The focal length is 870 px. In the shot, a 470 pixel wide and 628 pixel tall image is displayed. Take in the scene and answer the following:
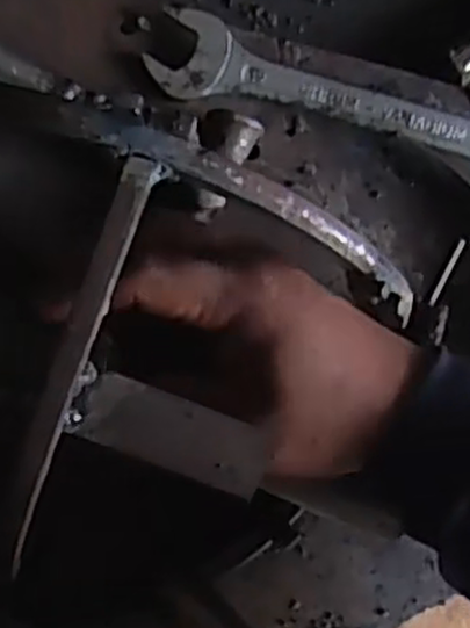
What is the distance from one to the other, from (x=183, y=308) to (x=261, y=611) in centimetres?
16.1

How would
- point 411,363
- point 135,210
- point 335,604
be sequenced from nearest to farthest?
point 135,210, point 411,363, point 335,604

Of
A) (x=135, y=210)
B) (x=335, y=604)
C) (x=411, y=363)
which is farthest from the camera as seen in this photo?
(x=335, y=604)

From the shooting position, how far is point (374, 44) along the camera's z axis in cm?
43.8

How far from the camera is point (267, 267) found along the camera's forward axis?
0.31 metres

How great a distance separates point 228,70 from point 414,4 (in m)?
0.11

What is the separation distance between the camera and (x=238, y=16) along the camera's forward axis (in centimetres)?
43.4

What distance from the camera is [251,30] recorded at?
43.3 centimetres

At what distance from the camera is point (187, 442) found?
29.3 cm

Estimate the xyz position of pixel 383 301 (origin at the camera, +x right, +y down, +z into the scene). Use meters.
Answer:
(0.054, -0.004, 0.323)

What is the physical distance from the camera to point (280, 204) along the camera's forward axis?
0.29m

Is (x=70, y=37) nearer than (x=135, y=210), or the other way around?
(x=135, y=210)

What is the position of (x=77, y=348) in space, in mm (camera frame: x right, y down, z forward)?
(-50, 11, 276)

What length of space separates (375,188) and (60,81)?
5.90 inches

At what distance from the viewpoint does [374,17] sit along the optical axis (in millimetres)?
441

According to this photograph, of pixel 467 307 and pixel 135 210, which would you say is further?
pixel 467 307

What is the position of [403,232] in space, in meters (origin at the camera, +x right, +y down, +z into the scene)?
(0.078, -0.037, 0.414)

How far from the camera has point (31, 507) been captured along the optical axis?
0.29 m

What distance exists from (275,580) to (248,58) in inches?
9.20

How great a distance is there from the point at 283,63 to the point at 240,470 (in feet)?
0.67

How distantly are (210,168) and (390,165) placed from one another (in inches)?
6.20

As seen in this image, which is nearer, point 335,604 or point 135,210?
point 135,210

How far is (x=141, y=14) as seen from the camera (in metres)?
0.41
